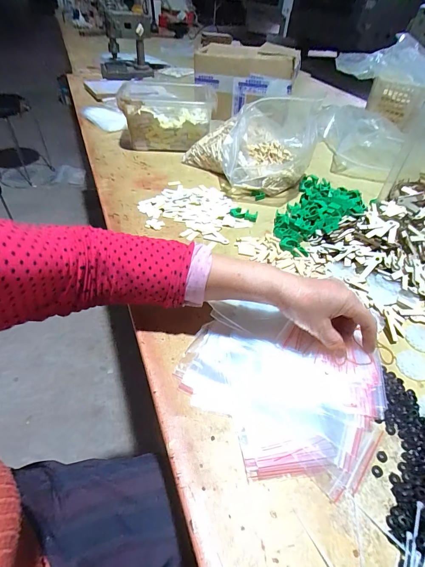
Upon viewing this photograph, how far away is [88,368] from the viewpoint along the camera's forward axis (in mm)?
1087

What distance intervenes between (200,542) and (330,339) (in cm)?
23.7

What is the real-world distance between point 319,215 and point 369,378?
0.329 metres

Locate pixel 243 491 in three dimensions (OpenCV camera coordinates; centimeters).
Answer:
(2.8, 19.1, 27.5)

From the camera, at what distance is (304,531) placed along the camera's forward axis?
10.19 inches

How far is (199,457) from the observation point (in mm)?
292

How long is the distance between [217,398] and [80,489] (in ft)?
0.645

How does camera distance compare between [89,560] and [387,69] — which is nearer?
[89,560]

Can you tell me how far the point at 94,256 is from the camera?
31.9 cm

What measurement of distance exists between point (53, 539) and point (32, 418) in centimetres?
78.8

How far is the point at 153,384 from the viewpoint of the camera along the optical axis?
341mm

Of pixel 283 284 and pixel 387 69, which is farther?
pixel 387 69

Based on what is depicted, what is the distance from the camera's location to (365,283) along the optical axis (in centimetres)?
47.9

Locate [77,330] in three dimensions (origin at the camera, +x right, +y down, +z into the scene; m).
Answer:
(-0.515, 0.177, 1.143)

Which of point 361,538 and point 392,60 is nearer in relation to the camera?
point 361,538

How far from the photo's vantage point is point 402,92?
2.758ft

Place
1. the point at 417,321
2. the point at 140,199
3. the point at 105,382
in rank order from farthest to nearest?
the point at 105,382 → the point at 140,199 → the point at 417,321

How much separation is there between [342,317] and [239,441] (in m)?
0.194

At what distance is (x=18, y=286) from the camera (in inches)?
9.70

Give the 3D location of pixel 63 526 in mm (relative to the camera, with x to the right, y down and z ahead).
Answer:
(-160, 260, 322)

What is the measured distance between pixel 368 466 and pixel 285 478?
0.087 metres

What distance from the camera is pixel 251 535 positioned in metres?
0.254

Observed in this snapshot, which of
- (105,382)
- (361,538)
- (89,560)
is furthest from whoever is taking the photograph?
(105,382)
